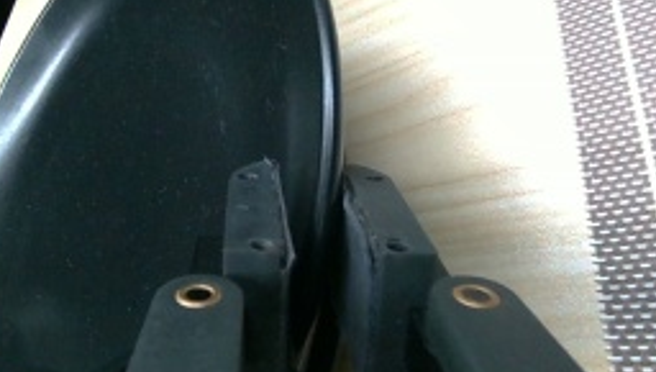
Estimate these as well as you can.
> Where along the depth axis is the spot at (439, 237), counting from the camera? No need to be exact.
14 cm
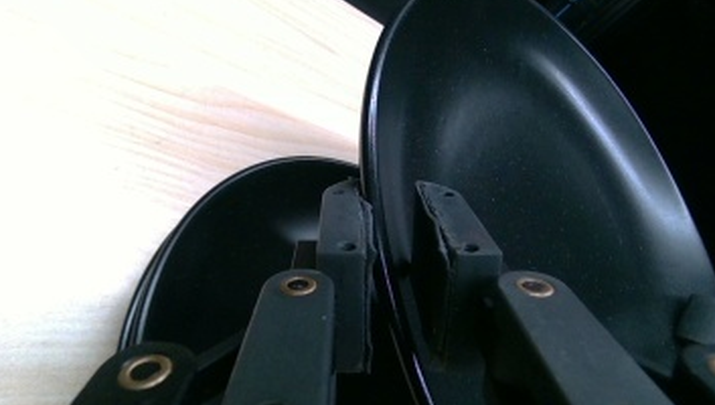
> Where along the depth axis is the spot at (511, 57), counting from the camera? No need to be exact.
21 cm
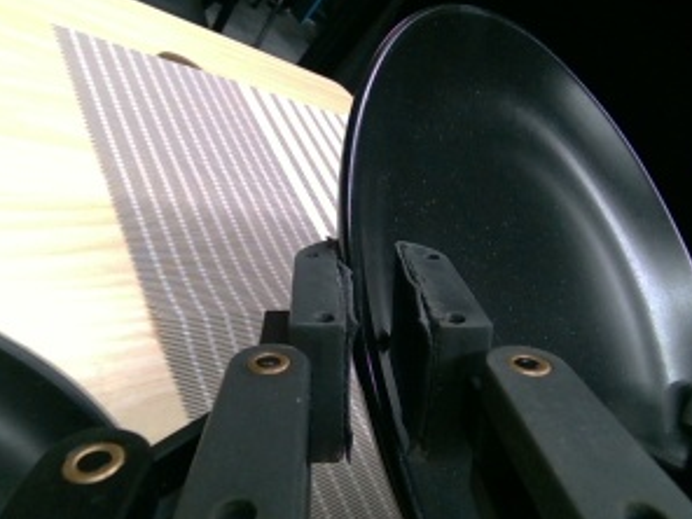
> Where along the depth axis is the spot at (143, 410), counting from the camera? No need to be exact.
21 cm
